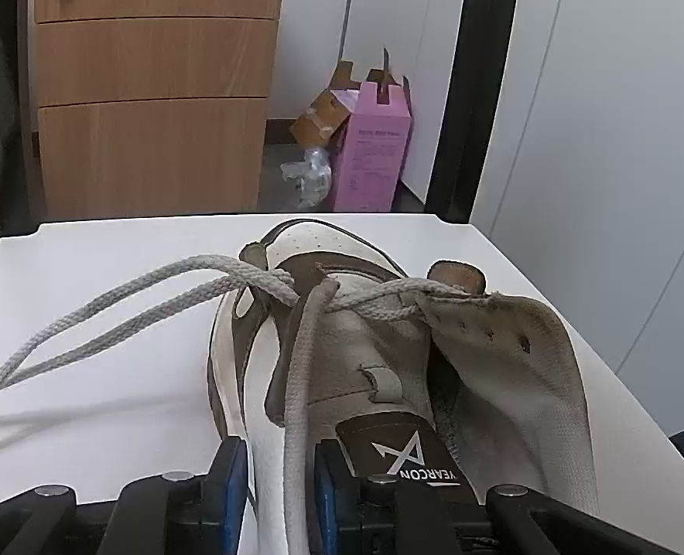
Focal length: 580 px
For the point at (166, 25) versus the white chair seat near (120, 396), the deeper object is the point at (166, 25).
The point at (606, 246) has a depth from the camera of 74.7 centimetres.
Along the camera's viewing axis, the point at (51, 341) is 26.0 centimetres out.
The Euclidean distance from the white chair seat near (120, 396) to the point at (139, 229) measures 15.0 centimetres.
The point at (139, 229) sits 35.9 centimetres from the camera.
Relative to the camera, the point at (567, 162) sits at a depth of 79.8 centimetres.
